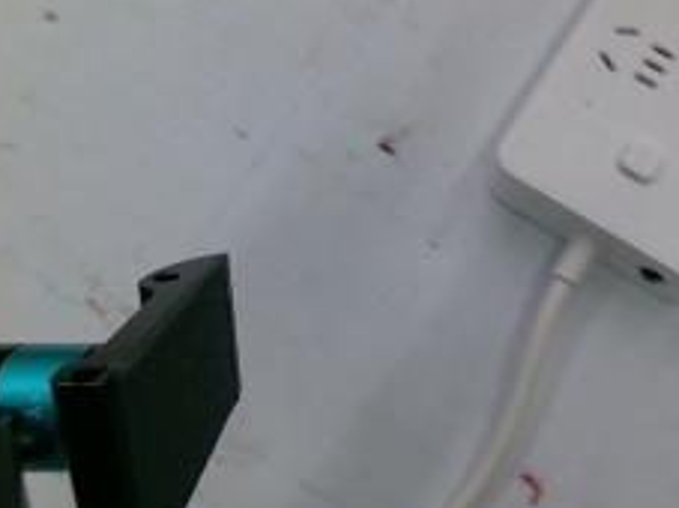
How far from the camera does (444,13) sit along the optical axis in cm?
26.2

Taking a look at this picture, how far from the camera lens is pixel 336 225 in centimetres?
24.7

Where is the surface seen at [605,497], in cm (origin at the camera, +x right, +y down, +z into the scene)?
(9.1, 8.3, 20.9)

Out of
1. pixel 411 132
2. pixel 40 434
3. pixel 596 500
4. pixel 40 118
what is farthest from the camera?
pixel 40 118

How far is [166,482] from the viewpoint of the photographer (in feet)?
0.270

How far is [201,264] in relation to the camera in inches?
4.12

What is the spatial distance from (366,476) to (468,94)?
14.9 centimetres

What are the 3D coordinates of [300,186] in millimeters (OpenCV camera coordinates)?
(-14, -26, 253)

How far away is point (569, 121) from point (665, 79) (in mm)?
36

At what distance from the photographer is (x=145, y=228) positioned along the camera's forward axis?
258 millimetres

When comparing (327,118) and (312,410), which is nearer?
(312,410)

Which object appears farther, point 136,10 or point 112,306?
point 136,10

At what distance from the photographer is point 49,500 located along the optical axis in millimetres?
237

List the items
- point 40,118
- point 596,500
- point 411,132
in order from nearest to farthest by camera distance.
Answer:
point 596,500, point 411,132, point 40,118

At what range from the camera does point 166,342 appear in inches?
3.29

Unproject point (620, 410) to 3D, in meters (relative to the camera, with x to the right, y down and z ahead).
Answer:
(0.098, 0.055, 0.215)

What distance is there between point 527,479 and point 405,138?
0.134 meters

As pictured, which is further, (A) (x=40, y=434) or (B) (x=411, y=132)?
(B) (x=411, y=132)

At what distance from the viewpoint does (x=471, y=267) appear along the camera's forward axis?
235mm

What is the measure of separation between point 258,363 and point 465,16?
0.159 metres

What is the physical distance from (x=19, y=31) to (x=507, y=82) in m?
0.204

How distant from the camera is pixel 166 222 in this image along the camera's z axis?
0.258 meters

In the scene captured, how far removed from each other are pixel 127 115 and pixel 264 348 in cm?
11.2
